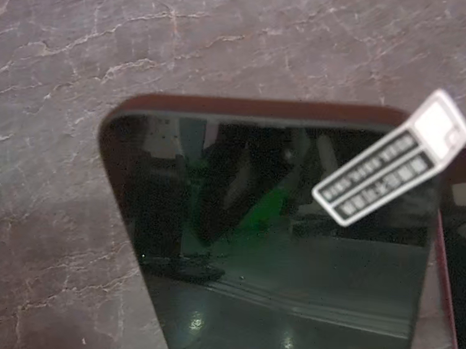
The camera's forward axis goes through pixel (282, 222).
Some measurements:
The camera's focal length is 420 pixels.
> Give the white printed tag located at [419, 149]'s coordinates in the camera frame, in millimeters, with axes x right, y down, z forward.
(23, -10, 71)
